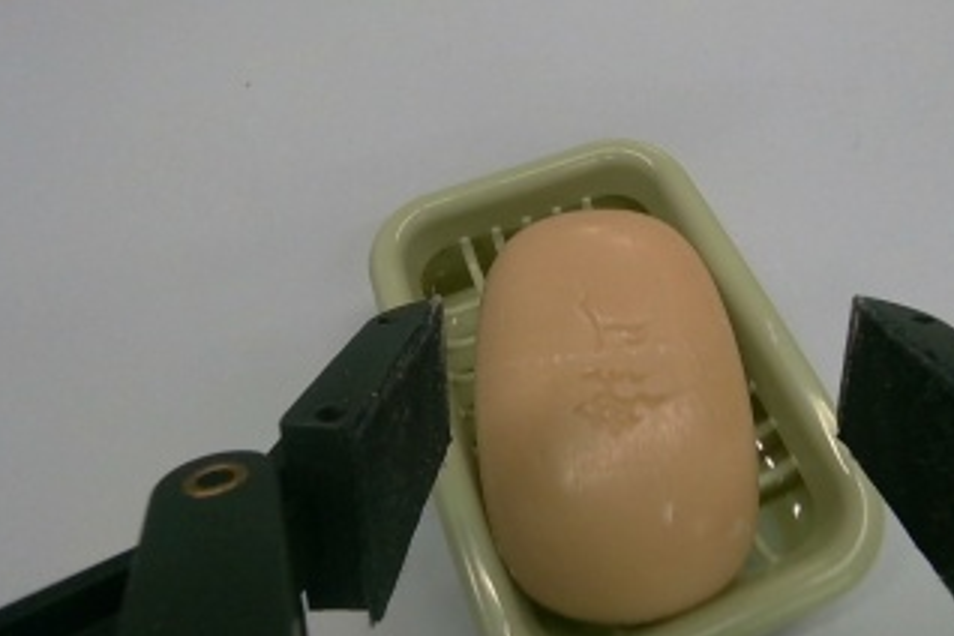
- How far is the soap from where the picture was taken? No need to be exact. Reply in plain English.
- Close to 0.12m.
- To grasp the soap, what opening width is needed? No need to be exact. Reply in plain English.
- Around 0.05m across.
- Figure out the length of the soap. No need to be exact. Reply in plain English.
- My estimate is 0.08m.
